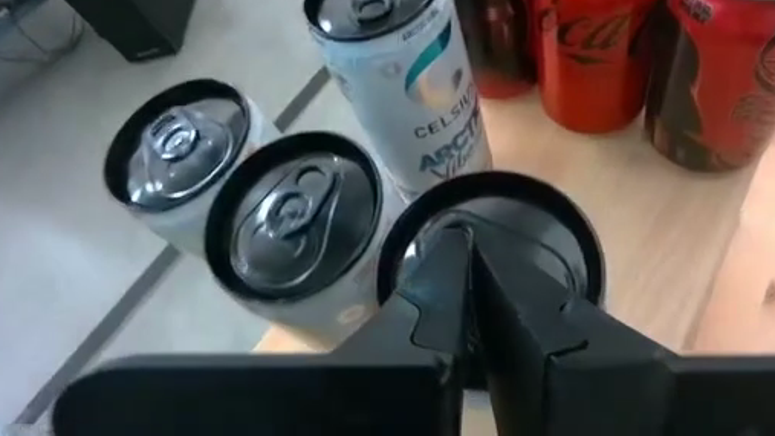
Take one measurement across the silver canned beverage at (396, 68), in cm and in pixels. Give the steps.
Real size ≈ 5.1 cm
Opposite edges: (341, 89), (464, 43)
Apparent size = √((464 − 341)² + (89 − 43)²) = 131 px
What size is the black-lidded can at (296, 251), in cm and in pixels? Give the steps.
Real size ≈ 5.3 cm
Opposite edges: (262, 316), (355, 143)
Apparent size = √((355 − 262)² + (316 − 143)²) = 196 px
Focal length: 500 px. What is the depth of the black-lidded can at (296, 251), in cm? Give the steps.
Depth = focal length × real size / apparent size = 500 × 5.3 / 196 = 13.5 cm
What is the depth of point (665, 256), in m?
0.256
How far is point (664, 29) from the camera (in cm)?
22.2
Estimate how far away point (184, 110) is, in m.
0.173
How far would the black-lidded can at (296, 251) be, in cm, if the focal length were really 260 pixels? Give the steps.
Depth = focal length × real size / apparent size = 260 × 5.3 / 196 = 7.0 cm
